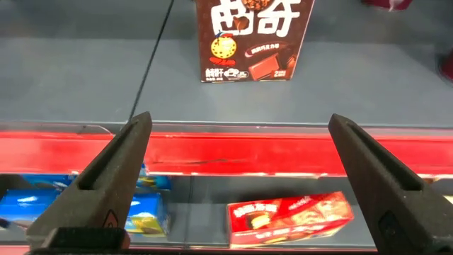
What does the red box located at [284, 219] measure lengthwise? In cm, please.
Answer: Looks like 24.8 centimetres.
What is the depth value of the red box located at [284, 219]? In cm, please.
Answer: 45.5 centimetres or so.
